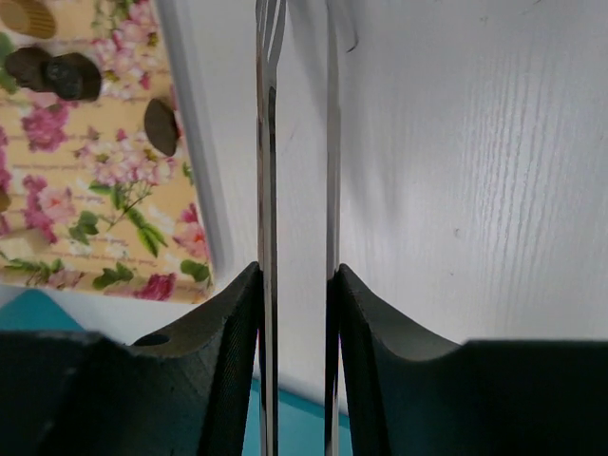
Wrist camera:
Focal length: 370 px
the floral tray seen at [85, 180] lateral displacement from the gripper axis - 15.3cm left
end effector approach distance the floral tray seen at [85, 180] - 11.1cm
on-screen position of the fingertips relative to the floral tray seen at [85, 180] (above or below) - below
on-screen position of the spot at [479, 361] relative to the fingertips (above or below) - below
